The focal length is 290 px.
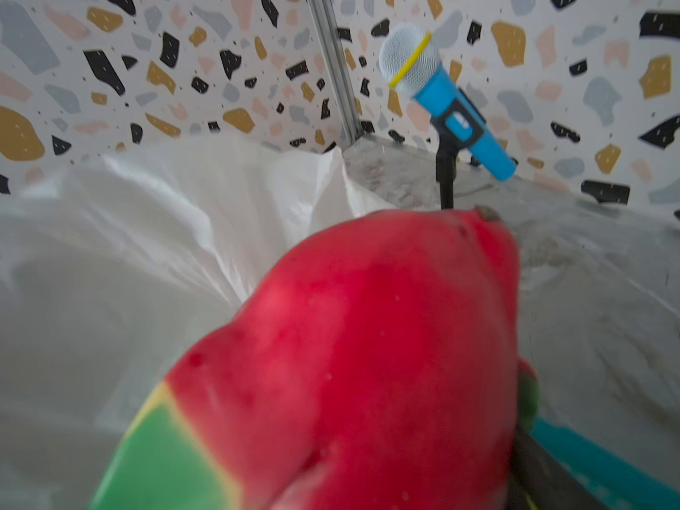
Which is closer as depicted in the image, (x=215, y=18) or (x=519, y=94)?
(x=519, y=94)

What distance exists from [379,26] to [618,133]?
1.326ft

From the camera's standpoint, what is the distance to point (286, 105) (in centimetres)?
61.9

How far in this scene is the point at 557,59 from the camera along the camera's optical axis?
35.3 centimetres

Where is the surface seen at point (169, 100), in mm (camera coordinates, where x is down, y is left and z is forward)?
(-250, 294, 496)

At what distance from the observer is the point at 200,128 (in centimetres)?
54.2

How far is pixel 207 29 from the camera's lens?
485 millimetres

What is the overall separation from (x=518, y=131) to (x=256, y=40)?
1.602 feet

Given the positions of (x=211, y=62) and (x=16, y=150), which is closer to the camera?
(x=16, y=150)

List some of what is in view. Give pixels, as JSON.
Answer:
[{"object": "fruit", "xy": [362, 353]}]

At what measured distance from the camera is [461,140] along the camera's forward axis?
0.286m

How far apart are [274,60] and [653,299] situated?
0.681 meters

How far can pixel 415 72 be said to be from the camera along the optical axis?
250 mm

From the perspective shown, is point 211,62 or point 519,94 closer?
point 519,94

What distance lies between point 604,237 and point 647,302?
0.302 feet

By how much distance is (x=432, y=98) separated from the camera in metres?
0.265

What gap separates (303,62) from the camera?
600 mm

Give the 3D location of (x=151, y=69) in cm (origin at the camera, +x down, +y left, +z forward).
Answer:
(-28.2, 30.6, 46.6)
